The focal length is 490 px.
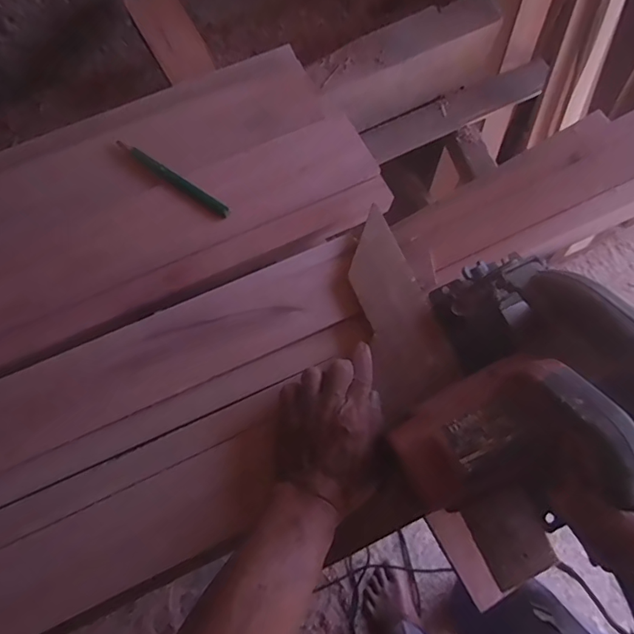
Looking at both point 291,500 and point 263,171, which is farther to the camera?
point 263,171

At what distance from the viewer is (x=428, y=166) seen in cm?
106.5

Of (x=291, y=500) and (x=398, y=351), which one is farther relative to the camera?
(x=398, y=351)

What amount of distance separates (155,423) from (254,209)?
0.776ft

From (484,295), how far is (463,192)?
279 millimetres

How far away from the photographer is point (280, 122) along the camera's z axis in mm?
518

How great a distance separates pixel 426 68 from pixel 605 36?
9.45 inches

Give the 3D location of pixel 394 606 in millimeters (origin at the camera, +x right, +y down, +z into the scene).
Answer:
(177, 660, 1110)

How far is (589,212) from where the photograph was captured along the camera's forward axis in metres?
0.587

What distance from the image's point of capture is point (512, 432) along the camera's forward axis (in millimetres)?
373

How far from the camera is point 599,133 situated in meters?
0.600

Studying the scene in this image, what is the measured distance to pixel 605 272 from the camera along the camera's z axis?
0.599 metres

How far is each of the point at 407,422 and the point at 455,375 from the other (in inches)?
3.36

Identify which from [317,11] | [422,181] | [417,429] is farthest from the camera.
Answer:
[422,181]

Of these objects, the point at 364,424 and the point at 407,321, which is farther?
the point at 407,321

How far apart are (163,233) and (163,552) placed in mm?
304

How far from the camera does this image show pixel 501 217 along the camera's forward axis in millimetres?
622

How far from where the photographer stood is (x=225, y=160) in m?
0.513

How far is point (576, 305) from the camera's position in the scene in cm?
39.7

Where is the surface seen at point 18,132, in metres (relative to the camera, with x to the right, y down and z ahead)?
(-0.396, -0.246, 0.663)

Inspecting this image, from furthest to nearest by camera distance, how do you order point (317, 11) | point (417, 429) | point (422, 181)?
1. point (422, 181)
2. point (317, 11)
3. point (417, 429)

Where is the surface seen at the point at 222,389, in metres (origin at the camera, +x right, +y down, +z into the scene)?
(-0.092, 0.071, 0.483)

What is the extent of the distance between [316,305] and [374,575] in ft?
2.950
